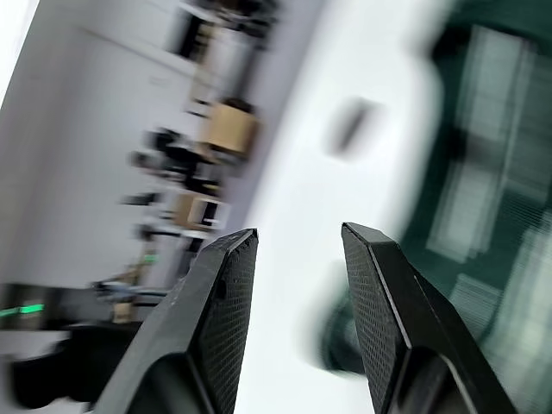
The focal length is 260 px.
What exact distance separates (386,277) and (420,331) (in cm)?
1.4

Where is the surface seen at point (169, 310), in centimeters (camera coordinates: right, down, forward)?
(-2.6, 2.0, 5.8)

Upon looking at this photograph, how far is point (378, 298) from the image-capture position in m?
0.065

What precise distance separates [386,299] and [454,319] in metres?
0.015

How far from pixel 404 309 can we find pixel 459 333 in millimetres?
12

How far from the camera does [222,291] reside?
0.065 m

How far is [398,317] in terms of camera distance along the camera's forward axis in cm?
5.6

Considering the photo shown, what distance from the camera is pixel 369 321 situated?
0.072m

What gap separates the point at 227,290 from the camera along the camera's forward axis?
6.8 cm

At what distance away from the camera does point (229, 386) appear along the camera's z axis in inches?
2.67

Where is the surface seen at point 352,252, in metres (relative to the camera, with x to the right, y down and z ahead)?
(0.023, 0.011, 0.090)

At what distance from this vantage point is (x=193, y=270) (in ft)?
0.222

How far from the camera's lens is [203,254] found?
2.85 inches

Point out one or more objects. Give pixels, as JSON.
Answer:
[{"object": "shirt", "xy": [492, 172]}]
